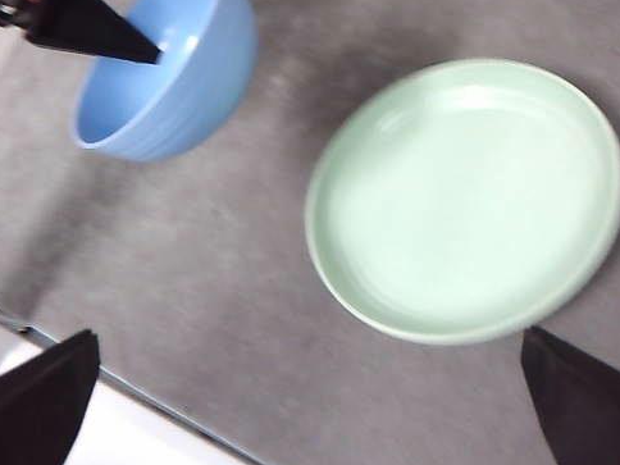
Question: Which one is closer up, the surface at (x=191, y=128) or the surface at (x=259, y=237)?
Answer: The surface at (x=191, y=128).

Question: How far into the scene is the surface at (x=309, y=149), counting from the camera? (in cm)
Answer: 46.7cm.

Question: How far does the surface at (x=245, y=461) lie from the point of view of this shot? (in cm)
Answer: 39.3cm.

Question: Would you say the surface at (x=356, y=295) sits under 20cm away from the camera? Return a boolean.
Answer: False

